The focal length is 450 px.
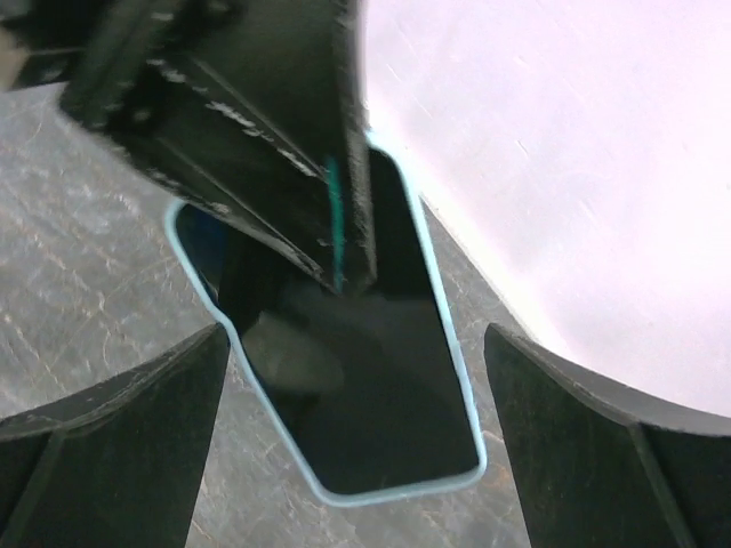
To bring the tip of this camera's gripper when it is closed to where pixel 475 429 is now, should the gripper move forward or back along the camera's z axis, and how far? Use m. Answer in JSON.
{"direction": "forward", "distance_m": 0.020}

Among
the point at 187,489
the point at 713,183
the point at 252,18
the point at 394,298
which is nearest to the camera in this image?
the point at 252,18

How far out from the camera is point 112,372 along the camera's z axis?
25.1cm

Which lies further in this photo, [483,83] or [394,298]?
[483,83]

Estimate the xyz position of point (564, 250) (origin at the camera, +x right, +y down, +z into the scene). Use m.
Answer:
(0.195, -0.023, 0.432)

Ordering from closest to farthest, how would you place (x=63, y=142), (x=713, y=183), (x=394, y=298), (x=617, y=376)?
(x=394, y=298) < (x=63, y=142) < (x=713, y=183) < (x=617, y=376)

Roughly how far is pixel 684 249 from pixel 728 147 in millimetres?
82

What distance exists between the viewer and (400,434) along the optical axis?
0.170 meters

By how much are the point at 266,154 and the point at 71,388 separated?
0.207m

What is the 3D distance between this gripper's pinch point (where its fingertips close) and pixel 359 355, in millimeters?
7

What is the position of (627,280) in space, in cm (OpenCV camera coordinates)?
(23.9, 0.5, 40.1)

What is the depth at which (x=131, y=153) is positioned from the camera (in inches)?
4.02

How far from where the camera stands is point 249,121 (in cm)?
10.2

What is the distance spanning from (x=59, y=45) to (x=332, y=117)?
0.056 metres

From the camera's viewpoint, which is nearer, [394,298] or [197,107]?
[197,107]

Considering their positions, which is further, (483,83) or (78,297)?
(483,83)

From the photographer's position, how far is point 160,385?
0.099 m

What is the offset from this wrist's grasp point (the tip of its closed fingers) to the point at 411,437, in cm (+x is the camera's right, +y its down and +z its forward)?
(2.0, 4.2, 2.2)

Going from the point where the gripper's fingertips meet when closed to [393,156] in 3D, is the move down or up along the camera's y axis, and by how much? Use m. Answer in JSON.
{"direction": "up", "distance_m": 0.052}

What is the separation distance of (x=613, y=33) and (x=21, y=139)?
0.447 metres

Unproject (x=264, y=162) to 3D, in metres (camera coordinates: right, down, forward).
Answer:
(-0.024, -0.027, 0.109)

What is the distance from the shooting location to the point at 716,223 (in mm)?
344

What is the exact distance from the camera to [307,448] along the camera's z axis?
174mm

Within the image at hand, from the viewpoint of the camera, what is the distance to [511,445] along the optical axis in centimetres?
12.6

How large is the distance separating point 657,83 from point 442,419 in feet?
1.099

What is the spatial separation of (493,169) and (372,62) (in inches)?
7.62

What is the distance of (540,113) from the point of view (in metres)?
0.409
